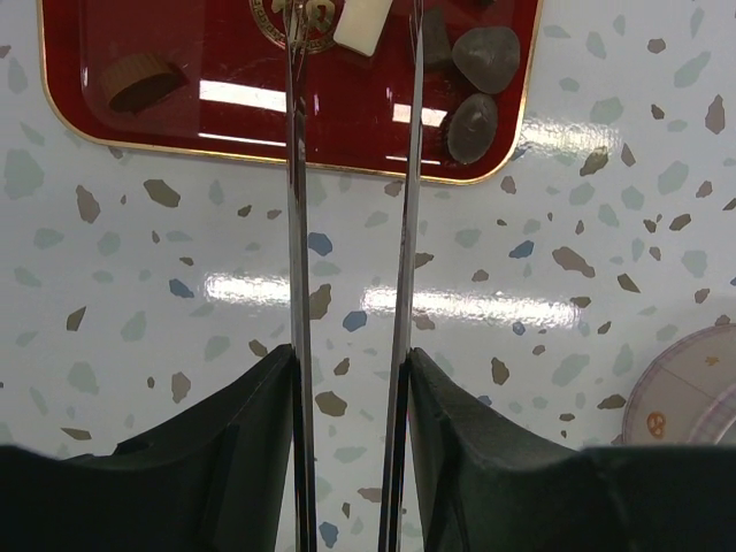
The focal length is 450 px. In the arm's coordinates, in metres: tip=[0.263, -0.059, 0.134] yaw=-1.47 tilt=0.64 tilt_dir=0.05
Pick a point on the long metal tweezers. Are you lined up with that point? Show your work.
Long metal tweezers: pixel (300, 20)
Going straight down, the gripper lands at: (351, 279)
Error right in the image: about -0.026 m
Error up in the image: about 0.139 m
Image right, in the arm's axes = (cos(yaw), sin(yaw)) = (cos(-1.47), sin(-1.47)) = (0.101, -0.995)
Image up, in the arm's axes = (-sin(yaw), cos(yaw)) = (0.995, 0.101)
Move = error right * image right + error up * image up = -0.026 * (0.101, -0.995) + 0.139 * (0.995, 0.101) = (0.136, 0.040) m
New position = tip + move = (0.263, -0.059) + (0.136, 0.040) = (0.399, -0.019) m
Distance to move = sqrt(0.136^2 + 0.040^2) = 0.142 m
Lined up (within 0.02 m)? 0.142 >= 0.02, so no
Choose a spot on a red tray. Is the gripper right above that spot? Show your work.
Red tray: pixel (225, 114)
Going straight down, the gripper lands at: (351, 279)
Error right in the image: about -0.068 m
Error up in the image: about 0.092 m
Image right, in the arm's axes = (cos(yaw), sin(yaw)) = (cos(-1.47), sin(-1.47)) = (0.101, -0.995)
Image up, in the arm's axes = (-sin(yaw), cos(yaw)) = (0.995, 0.101)
Move = error right * image right + error up * image up = -0.068 * (0.101, -0.995) + 0.092 * (0.995, 0.101) = (0.085, 0.077) m
New position = tip + move = (0.263, -0.059) + (0.085, 0.077) = (0.348, 0.018) m
Distance to move = sqrt(0.085^2 + 0.077^2) = 0.115 m
Lined up (within 0.02 m)? 0.115 >= 0.02, so no
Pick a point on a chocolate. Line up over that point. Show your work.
Chocolate: pixel (487, 54)
Going straight down, the gripper lands at: (351, 279)
Error right in the image: about 0.067 m
Error up in the image: about 0.119 m
Image right, in the arm's axes = (cos(yaw), sin(yaw)) = (cos(-1.47), sin(-1.47)) = (0.101, -0.995)
Image up, in the arm's axes = (-sin(yaw), cos(yaw)) = (0.995, 0.101)
Move = error right * image right + error up * image up = 0.067 * (0.101, -0.995) + 0.119 * (0.995, 0.101) = (0.125, -0.055) m
New position = tip + move = (0.263, -0.059) + (0.125, -0.055) = (0.388, -0.114) m
Distance to move = sqrt(0.125^2 + (-0.055)^2) = 0.137 m
Lined up already (within 0.02 m)? 0.137 >= 0.02, so no
